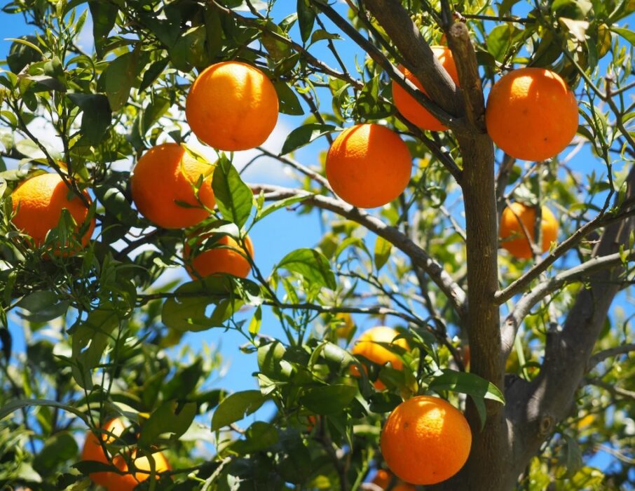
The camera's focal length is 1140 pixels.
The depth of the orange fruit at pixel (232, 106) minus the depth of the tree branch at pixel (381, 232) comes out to -0.232 metres.
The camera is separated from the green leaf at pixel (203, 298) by 1.026 metres.
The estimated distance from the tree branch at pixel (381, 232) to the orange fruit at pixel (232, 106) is 0.283 metres.
